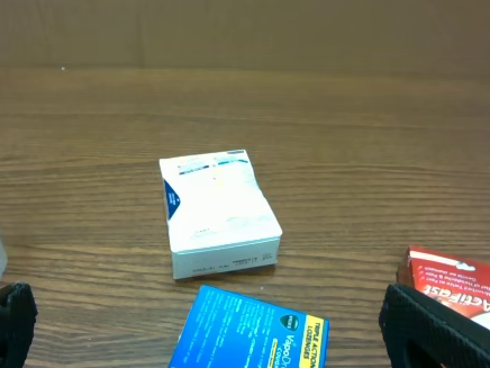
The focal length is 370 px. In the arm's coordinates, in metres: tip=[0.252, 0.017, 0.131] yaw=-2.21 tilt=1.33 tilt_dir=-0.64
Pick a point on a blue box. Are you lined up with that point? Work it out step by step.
Blue box: at (248, 337)
Spot straight below the gripper: below the picture
Gap right in the picture ≈ 0.029 m
Gap up in the picture ≈ 0.051 m
Picture right, in the arm's axes = (cos(yaw), sin(yaw)) = (cos(-2.21), sin(-2.21)) = (-0.597, -0.803)
Picture up, in the arm's axes = (-sin(yaw), cos(yaw)) = (0.803, -0.597)
Move = gap right * picture right + gap up * picture up = 0.029 * (-0.597, -0.803) + 0.051 * (0.803, -0.597) = (0.024, -0.054) m
Target = tip + move = (0.252, 0.017) + (0.024, -0.054) = (0.276, -0.037) m
Length of the move = sqrt(0.024^2 + (-0.054)^2) = 0.059 m
Lined up (within 0.02 m)? 0.059 >= 0.02, so no
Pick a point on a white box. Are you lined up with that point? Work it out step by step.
White box: at (224, 229)
Spot straight below the gripper: below the picture
Gap right in the picture ≈ 0.017 m
Gap up in the picture ≈ 0.126 m
Picture right, in the arm's axes = (cos(yaw), sin(yaw)) = (cos(-2.21), sin(-2.21)) = (-0.597, -0.803)
Picture up, in the arm's axes = (-sin(yaw), cos(yaw)) = (0.803, -0.597)
Move = gap right * picture right + gap up * picture up = 0.017 * (-0.597, -0.803) + 0.126 * (0.803, -0.597) = (0.091, -0.089) m
Target = tip + move = (0.252, 0.017) + (0.091, -0.089) = (0.343, -0.072) m
Length of the move = sqrt(0.091^2 + (-0.089)^2) = 0.127 m
Lined up (within 0.02 m)? 0.127 >= 0.02, so no
